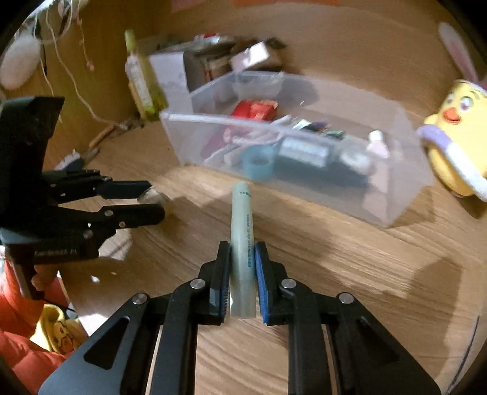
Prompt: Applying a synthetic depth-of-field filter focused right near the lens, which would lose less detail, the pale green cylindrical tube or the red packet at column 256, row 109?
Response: the pale green cylindrical tube

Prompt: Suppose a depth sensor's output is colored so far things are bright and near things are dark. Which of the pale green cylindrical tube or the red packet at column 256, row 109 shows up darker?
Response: the pale green cylindrical tube

